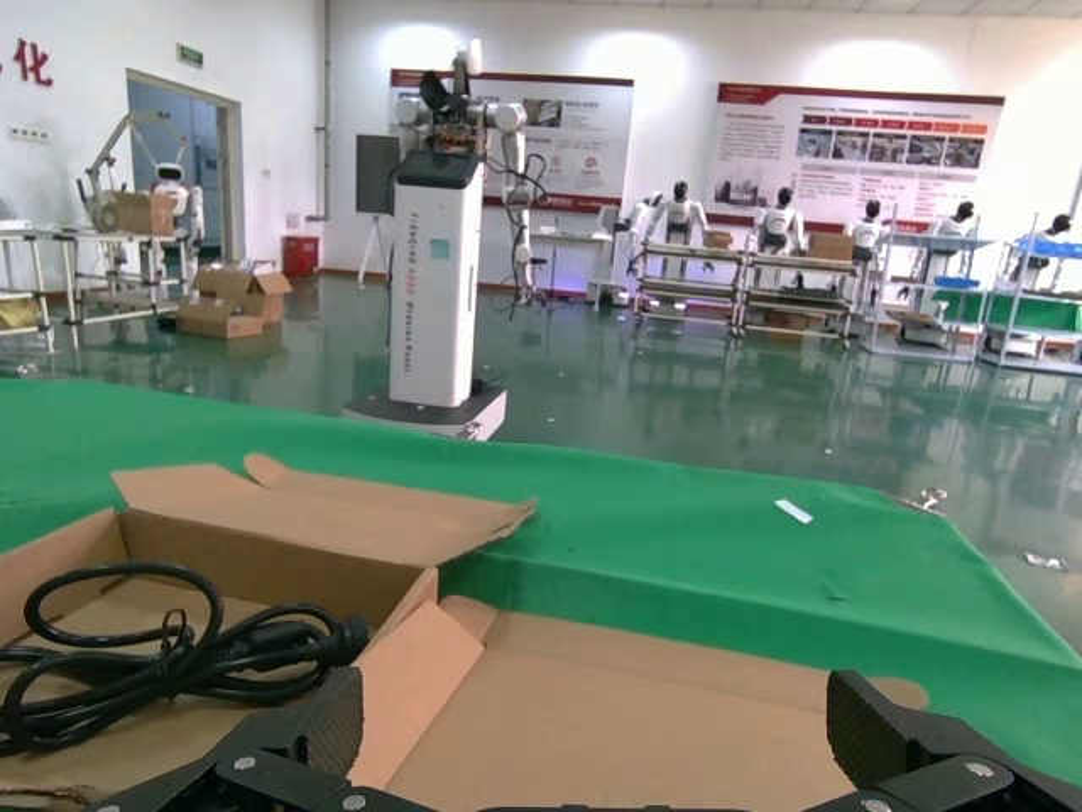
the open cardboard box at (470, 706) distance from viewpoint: 35.8 cm
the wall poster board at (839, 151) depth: 609.7 cm
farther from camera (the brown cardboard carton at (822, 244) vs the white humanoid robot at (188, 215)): the brown cardboard carton
